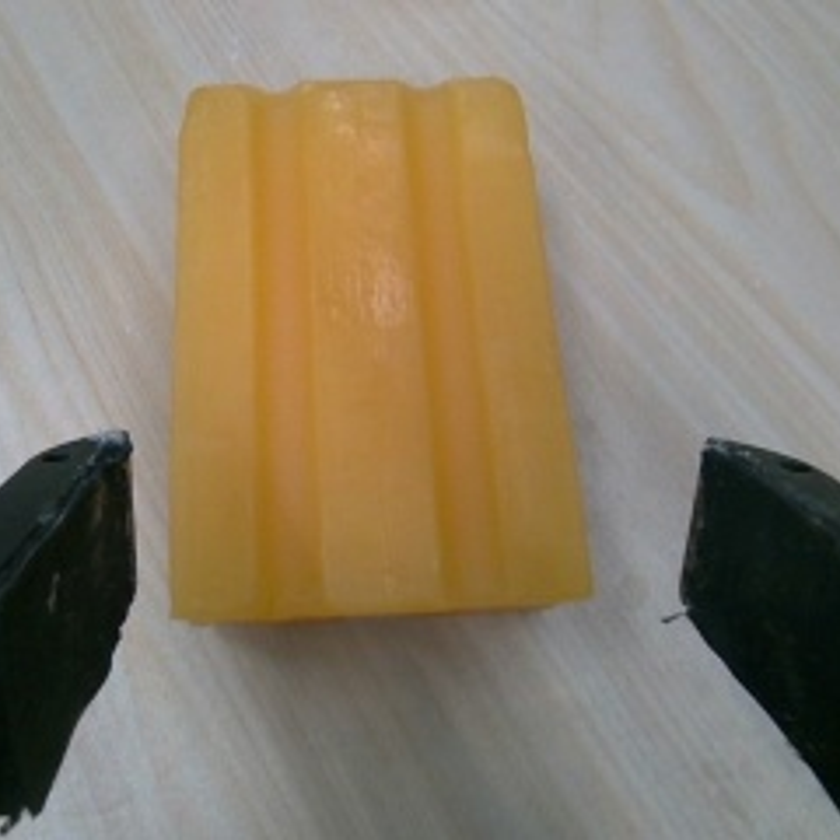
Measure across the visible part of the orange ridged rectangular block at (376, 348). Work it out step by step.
True size ≈ 6.9 cm
Opposite edges: (176, 355), (553, 343)
Size in pixels = √((553 - 176)² + (355 - 343)²) = 377 px
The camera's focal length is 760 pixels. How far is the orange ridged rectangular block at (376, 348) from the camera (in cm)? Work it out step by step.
Depth = focal length · true size / size in pixels = 760 · 6.9 / 377 = 13.9 cm
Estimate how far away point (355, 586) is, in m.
0.127
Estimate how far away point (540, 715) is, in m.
0.151
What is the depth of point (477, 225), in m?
0.145
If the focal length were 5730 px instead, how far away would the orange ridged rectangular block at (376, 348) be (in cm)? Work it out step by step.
Depth = focal length · true size / size in pixels = 5730 · 6.9 / 377 = 104.9 cm
